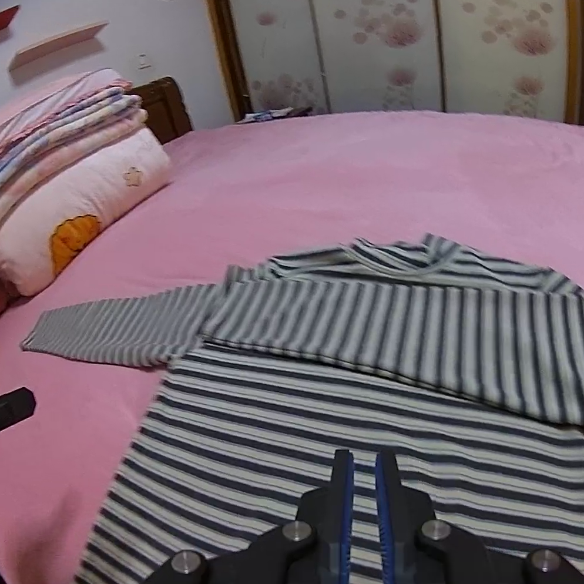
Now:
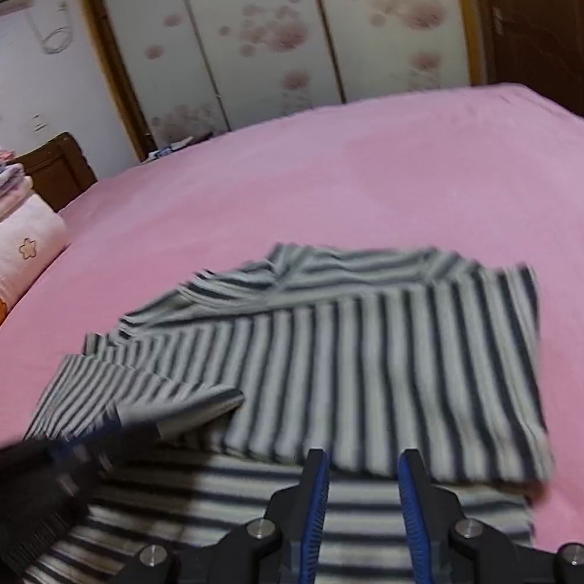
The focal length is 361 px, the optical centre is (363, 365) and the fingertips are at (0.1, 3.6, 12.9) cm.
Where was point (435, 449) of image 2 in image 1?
[547, 400]
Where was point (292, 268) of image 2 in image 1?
[444, 257]
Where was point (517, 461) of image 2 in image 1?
out of view
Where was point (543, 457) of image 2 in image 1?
out of view
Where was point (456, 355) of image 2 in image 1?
[564, 344]
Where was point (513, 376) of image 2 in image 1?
out of view
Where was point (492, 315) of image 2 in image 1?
out of view
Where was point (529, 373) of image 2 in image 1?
out of view
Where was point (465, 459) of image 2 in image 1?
[567, 410]
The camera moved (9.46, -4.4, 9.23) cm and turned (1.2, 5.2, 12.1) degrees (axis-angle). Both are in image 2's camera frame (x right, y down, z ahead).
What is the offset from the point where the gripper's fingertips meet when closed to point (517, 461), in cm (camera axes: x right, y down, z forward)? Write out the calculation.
Same point in image 1: out of view, so can't triangulate
Depth ~ 18.1 cm
Right of the camera ~ 8.5 cm
Down from the camera ~ 5.3 cm
From the fingertips = (right, down, depth) - fingertips = (8.5, 5.3, 18.1) - (0.1, 3.6, 12.9) = (8.4, 1.7, 5.2) cm
Between the fingers? no
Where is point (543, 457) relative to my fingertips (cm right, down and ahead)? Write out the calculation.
Same point in image 1: out of view, so can't triangulate
Depth ~ 17.7 cm
Right of the camera ~ 9.9 cm
Down from the camera ~ 5.1 cm
From the fingertips = (right, down, depth) - fingertips = (9.9, 5.1, 17.7) - (0.1, 3.6, 12.9) = (9.8, 1.5, 4.8) cm
Between the fingers? no
